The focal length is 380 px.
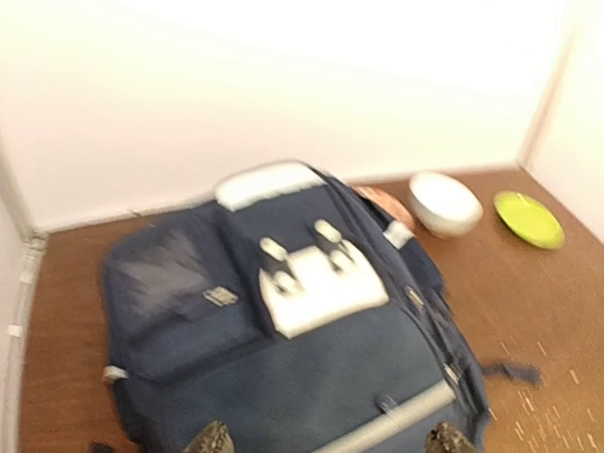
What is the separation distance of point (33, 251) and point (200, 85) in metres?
0.41

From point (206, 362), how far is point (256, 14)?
0.49m

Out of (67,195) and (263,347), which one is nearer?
(263,347)

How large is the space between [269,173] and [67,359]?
35.5cm

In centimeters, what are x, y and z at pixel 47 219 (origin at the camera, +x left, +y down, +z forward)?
(47.5, -2.0, 59.7)

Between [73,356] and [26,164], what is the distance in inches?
13.33

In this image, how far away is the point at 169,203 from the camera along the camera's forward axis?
672mm

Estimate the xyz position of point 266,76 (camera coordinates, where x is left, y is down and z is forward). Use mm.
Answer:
(61, -246, 589)

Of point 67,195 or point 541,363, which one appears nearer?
point 541,363

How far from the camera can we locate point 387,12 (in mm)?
572

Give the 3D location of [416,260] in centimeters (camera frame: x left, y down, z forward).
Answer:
(-12.3, 3.6, 39.3)

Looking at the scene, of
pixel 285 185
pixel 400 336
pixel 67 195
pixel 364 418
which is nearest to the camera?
pixel 364 418

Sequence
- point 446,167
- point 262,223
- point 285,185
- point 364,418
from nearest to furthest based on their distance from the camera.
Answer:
point 364,418 < point 262,223 < point 285,185 < point 446,167

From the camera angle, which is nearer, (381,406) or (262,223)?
(381,406)

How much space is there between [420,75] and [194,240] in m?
0.55

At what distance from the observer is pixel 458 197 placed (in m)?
0.64

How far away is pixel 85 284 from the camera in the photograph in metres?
0.51

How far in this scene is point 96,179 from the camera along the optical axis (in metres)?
0.59

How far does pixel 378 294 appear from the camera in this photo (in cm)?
34.0

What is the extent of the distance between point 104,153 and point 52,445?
44.9 cm

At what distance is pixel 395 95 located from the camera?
68.7 cm

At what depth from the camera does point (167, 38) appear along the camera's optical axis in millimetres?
496

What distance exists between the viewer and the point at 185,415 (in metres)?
0.26
